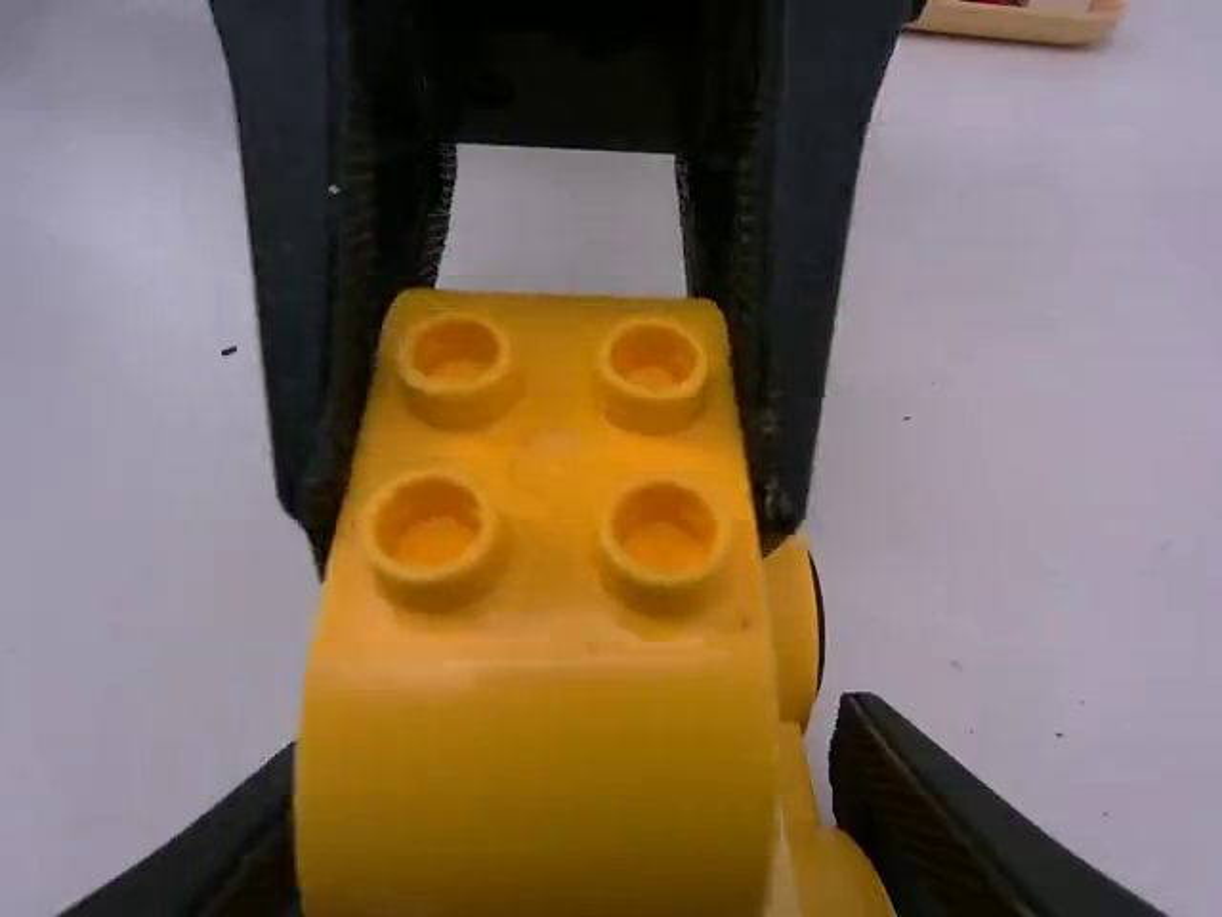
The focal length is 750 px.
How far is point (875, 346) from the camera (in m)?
0.183
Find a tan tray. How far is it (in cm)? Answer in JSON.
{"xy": [1079, 33], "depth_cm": 34.1}
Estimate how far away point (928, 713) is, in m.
0.120
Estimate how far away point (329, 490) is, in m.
0.056
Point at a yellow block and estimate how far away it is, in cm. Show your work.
Pixel: (541, 711)
Edge pixels: (324, 602), (767, 612)
Size in pixels = sqrt((767 - 324)^2 + (612 - 602)^2) = 443 px
Real size ≈ 3.0 cm
Distance from the camera = focal length * real size / size in pixels = 750 * 3.0 / 443 = 5.1 cm
